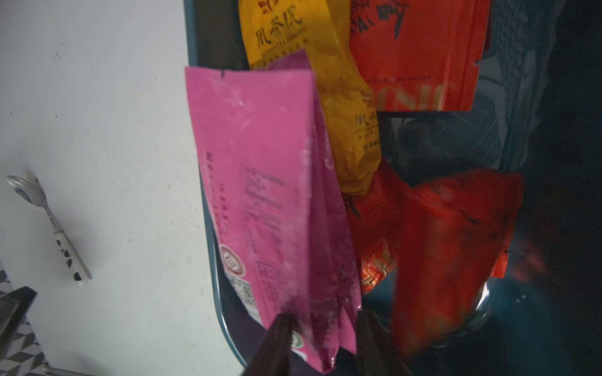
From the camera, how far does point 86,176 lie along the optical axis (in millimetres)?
268

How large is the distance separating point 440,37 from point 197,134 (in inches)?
3.99

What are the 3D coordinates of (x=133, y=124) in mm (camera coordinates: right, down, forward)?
(-160, -57, 214)

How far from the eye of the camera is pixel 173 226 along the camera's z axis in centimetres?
22.4

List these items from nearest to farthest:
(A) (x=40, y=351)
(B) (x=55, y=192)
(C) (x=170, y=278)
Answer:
1. (C) (x=170, y=278)
2. (B) (x=55, y=192)
3. (A) (x=40, y=351)

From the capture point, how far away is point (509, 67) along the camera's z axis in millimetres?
107

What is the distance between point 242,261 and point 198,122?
5.0 centimetres

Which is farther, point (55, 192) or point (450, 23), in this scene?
point (55, 192)

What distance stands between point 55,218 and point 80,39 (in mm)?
251

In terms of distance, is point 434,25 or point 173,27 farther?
point 173,27

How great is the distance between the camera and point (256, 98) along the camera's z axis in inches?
2.44

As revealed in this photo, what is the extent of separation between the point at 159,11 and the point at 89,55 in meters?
0.106

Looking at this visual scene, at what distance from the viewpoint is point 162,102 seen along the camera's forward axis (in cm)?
19.4

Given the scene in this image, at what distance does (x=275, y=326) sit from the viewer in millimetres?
76

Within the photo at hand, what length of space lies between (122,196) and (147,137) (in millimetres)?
83

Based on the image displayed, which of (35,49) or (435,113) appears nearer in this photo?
(435,113)

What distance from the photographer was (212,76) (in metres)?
0.066

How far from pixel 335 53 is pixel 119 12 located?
0.720ft

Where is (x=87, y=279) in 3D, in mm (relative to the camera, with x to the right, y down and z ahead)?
(-314, 125, 328)

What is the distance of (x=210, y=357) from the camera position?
0.251 m

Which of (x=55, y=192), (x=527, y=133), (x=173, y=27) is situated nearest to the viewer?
(x=527, y=133)

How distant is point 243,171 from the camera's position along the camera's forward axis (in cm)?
7.2

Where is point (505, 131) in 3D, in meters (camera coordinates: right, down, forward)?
(0.102, -0.026, 0.112)
